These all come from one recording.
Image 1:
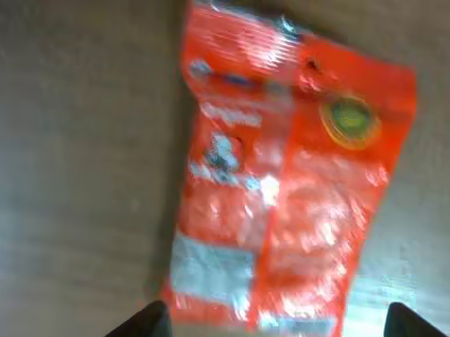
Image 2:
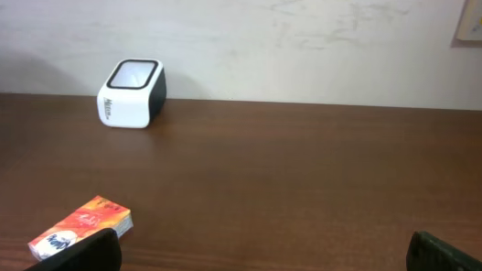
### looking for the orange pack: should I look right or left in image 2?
left

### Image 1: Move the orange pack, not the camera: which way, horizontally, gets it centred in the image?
left

